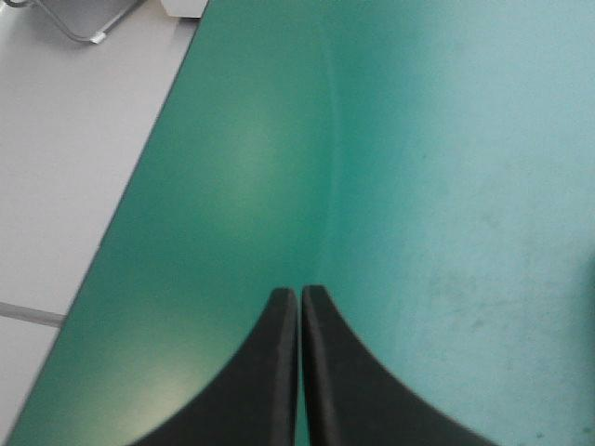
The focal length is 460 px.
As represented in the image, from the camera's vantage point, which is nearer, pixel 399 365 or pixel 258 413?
pixel 258 413

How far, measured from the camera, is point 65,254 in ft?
2.15

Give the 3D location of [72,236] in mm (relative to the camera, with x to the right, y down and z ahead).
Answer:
(-318, 52, 667)

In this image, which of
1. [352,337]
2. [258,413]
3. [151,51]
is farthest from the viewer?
[151,51]

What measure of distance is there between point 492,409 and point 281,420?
295mm

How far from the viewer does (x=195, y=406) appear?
69 millimetres

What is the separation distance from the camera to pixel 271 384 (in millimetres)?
74

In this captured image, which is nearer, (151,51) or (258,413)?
(258,413)

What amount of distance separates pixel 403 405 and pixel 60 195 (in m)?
0.73

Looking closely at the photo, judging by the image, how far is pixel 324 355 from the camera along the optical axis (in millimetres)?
83

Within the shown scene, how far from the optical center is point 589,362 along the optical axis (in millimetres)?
309

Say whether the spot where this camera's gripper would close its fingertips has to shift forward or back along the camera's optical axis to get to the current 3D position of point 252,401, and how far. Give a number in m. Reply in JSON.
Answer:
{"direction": "back", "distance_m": 0.051}

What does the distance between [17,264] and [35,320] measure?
0.318 feet

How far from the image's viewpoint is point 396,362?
31.4 centimetres

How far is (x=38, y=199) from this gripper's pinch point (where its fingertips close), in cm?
69.9

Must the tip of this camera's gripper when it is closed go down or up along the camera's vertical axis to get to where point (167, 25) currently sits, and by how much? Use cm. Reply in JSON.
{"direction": "up", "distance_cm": 34.6}

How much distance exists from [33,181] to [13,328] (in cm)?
23.0

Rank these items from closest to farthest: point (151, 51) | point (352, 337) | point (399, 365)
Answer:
point (352, 337), point (399, 365), point (151, 51)

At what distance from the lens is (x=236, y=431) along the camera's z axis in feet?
0.20

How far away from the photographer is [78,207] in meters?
0.69

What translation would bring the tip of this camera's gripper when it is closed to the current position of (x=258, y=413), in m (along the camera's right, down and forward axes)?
(-0.007, -0.001, -0.055)

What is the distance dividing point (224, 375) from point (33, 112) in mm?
839

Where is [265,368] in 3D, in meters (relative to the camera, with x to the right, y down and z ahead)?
(-0.005, 0.029, 0.079)

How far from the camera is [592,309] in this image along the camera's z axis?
32.2cm

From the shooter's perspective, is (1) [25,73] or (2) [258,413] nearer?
(2) [258,413]

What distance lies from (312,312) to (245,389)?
30 mm

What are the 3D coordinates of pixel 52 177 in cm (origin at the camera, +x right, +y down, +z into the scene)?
(-37.2, -3.4, 71.6)
